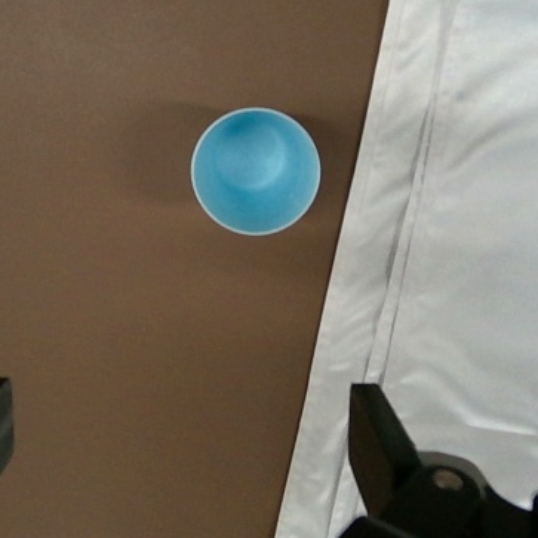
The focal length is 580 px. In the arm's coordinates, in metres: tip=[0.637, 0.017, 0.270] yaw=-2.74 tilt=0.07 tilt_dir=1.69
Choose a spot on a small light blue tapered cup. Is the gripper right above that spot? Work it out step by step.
Small light blue tapered cup: at (254, 166)
Spot straight below the gripper: (211, 218)
Offset right in the picture ~ 0.032 m
Offset up in the picture ~ 0.039 m
Picture right, in the arm's axes = (cos(yaw), sin(yaw)) = (cos(-2.74), sin(-2.74)) = (-0.920, -0.391)
Picture up, in the arm's axes = (-sin(yaw), cos(yaw)) = (0.391, -0.920)
Move = offset right * picture right + offset up * picture up = 0.032 * (-0.920, -0.391) + 0.039 * (0.391, -0.920) = (-0.014, -0.048) m
Goal = tip + move = (0.637, 0.017) + (-0.014, -0.048) = (0.623, -0.031) m
Distance to move = sqrt((-0.014)**2 + (-0.048)**2) = 0.050 m
Lined up (within 0.02 m)? 0.050 >= 0.02, so no
